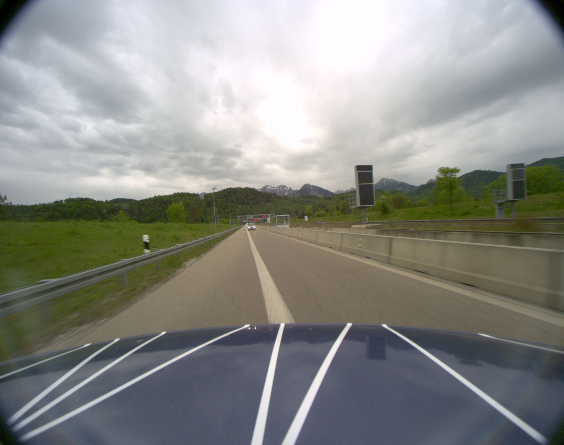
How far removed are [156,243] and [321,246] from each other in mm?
13349

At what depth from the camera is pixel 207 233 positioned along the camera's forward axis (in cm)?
3420

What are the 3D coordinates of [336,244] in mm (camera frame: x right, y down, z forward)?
(2814, 1024, 10344)

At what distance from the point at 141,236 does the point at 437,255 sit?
20.5 metres

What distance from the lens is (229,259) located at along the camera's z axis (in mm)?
9429

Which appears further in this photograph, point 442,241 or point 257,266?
point 442,241

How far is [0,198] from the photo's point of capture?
17612 mm

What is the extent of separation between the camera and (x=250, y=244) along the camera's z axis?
51.5 ft

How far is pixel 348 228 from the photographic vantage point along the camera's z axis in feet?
56.1

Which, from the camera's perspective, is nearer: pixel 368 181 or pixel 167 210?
pixel 368 181

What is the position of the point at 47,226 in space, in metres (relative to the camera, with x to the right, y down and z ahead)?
(-16.41, 0.13, 13.81)

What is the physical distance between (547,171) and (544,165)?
1.18 meters

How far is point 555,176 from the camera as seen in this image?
27.9 meters

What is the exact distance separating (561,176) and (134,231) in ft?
182

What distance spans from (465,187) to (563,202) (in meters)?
16.0

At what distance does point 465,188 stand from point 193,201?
6432 centimetres

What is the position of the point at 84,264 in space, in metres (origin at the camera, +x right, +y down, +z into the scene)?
(-8.72, 1.74, 8.72)

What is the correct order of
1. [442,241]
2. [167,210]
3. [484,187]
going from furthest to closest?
[167,210] > [484,187] > [442,241]

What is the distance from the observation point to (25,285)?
5.93 meters

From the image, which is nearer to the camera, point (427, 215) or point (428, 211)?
point (427, 215)

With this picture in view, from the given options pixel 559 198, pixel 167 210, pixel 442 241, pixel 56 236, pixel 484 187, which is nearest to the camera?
pixel 442 241

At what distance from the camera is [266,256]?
9.74m

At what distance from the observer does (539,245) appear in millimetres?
5817
